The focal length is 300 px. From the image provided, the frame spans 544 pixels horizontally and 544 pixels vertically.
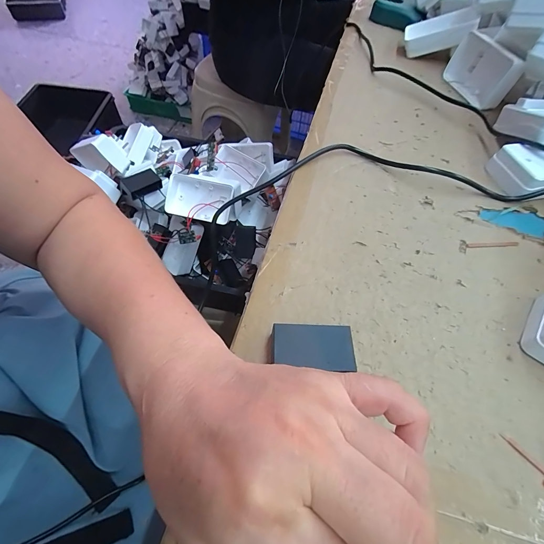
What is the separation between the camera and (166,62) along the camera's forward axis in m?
1.506

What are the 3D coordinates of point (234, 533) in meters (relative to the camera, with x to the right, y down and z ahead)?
(-0.010, 0.071, 0.082)

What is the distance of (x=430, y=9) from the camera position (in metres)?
0.469

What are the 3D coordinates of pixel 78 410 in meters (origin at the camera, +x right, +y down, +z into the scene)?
(-0.204, 0.146, 0.319)

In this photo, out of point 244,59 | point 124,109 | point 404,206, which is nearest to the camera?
point 404,206

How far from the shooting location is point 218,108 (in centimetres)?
99.8

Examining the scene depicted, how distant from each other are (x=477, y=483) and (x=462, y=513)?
0.74 inches

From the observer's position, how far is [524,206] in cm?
28.2

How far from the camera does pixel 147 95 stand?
5.228 feet

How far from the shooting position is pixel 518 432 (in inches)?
7.02

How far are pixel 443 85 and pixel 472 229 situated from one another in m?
0.265

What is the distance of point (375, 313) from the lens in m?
0.213

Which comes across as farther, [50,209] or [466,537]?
[50,209]

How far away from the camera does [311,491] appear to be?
0.291 feet

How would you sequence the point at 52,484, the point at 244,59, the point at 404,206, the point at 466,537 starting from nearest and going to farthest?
the point at 466,537 → the point at 404,206 → the point at 52,484 → the point at 244,59

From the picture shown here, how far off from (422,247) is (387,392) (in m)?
0.160

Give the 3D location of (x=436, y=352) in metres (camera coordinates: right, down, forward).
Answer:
(0.110, 0.054, 0.202)

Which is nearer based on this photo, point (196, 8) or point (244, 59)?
point (244, 59)

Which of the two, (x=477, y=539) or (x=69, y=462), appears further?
(x=69, y=462)

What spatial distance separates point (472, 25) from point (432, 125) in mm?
160

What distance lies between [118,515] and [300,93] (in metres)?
0.899

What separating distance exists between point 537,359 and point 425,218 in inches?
5.17

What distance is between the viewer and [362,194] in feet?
0.912
